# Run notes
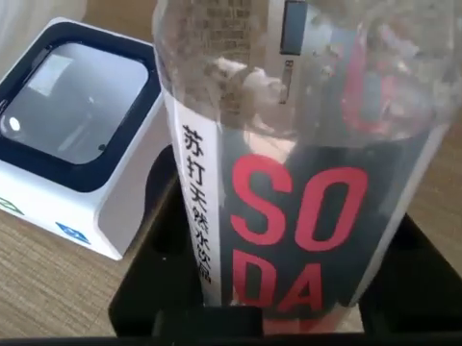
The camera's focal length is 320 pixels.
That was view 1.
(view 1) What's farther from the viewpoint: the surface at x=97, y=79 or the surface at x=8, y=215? The surface at x=8, y=215
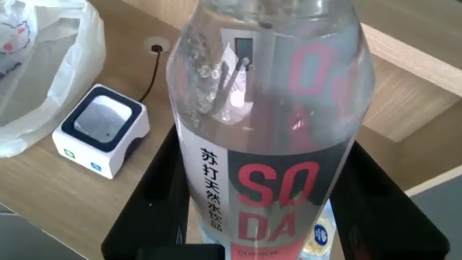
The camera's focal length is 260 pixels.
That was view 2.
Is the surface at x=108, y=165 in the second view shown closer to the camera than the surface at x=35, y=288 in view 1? No
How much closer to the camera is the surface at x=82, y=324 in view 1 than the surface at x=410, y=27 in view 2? 8.7 cm
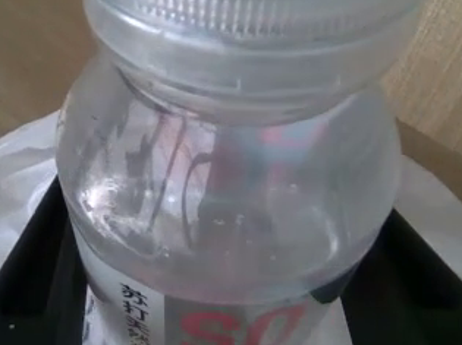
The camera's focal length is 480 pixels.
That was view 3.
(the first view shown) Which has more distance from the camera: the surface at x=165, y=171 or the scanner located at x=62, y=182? The surface at x=165, y=171
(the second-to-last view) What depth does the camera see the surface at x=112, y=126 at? 37.6 cm
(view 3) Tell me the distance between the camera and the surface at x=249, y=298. 7.5 cm
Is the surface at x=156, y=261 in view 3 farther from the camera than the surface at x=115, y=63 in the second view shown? No
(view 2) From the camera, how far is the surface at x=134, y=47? 56.0 cm
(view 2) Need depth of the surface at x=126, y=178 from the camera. 40.2 cm
